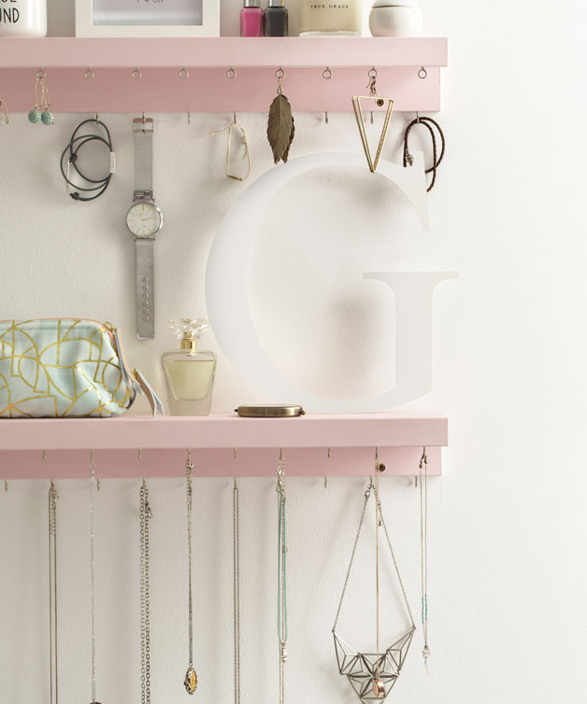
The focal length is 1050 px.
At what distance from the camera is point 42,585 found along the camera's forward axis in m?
1.37

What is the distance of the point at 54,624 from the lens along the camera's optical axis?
1.36m

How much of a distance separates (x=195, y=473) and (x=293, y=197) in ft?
1.24

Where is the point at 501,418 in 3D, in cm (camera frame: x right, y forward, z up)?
(27, 138, -9)

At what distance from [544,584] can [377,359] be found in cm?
37

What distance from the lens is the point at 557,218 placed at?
4.53ft

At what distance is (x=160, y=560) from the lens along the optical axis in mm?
1370

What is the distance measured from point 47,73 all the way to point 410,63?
1.49 ft

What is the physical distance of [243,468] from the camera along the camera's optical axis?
135 cm

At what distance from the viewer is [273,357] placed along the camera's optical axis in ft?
4.51

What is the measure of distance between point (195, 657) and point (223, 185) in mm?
616

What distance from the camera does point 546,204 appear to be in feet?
4.53

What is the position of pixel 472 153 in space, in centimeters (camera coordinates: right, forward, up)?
(23, 138, 26)

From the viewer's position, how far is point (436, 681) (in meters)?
1.37

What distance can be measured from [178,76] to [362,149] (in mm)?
251

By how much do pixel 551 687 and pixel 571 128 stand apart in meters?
0.74

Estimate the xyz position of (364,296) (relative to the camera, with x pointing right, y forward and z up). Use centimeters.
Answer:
(9, 137, 7)

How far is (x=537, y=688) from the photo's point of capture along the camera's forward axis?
1.38 metres
